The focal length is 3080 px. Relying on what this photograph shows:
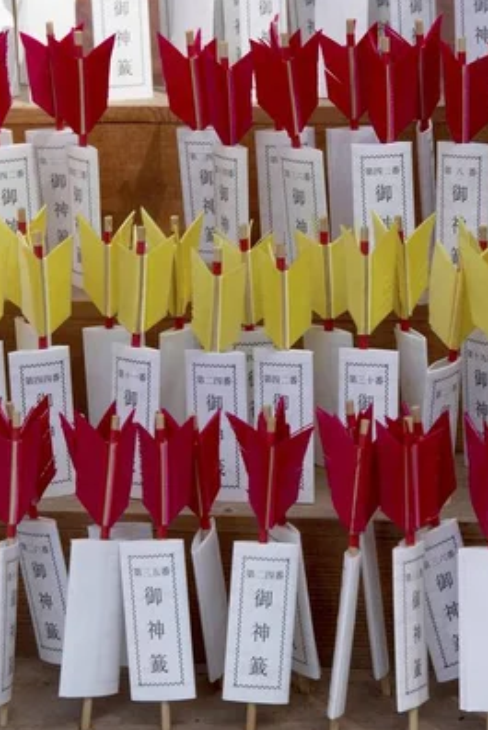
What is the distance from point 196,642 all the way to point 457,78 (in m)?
0.83

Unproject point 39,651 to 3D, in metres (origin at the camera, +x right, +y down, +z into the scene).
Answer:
(-0.27, 0.38, 4.05)

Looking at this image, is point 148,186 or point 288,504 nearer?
point 288,504

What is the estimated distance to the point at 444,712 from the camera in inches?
153

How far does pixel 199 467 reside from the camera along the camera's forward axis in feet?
12.3

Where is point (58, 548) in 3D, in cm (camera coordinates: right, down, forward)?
(-23, 23, 389)

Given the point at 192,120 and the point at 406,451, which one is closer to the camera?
the point at 406,451

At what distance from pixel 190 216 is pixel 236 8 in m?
0.50

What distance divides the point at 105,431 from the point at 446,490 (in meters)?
0.42

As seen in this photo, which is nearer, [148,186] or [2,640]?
[2,640]

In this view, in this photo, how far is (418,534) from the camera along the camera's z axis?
3772mm

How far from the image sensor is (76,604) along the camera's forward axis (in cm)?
376

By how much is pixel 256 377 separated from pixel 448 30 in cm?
120

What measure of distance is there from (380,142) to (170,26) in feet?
2.25

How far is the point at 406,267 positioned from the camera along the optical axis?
3.94 m

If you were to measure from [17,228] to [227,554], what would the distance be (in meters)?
0.51

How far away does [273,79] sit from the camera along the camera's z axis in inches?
163

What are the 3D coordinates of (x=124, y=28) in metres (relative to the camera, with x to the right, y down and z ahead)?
(-0.18, -0.51, 4.71)

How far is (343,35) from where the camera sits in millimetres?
4625

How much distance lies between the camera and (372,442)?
367cm

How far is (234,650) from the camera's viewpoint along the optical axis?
3746mm
